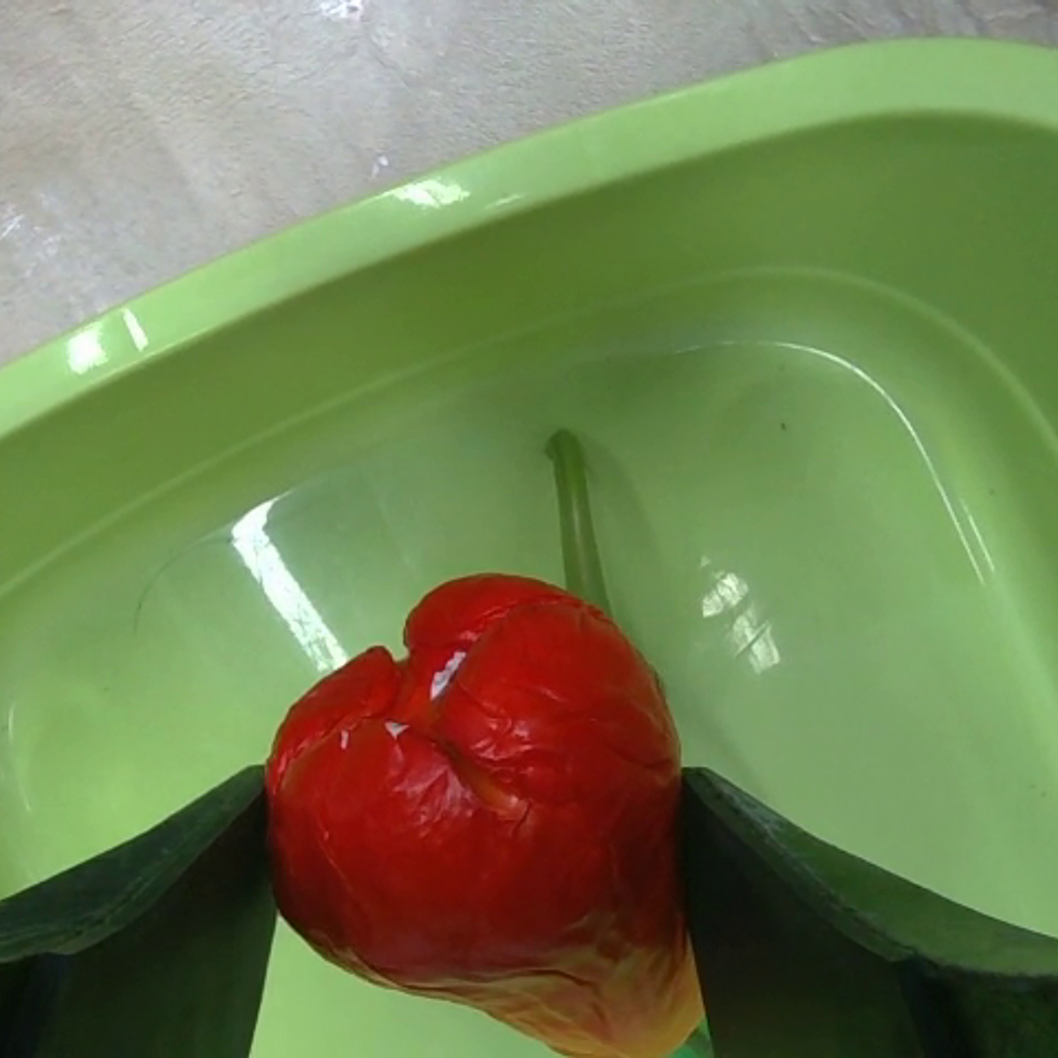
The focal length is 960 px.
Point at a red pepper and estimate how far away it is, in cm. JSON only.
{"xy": [477, 759], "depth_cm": 11.0}
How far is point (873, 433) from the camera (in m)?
0.190
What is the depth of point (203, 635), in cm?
21.0
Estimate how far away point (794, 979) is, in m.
0.083
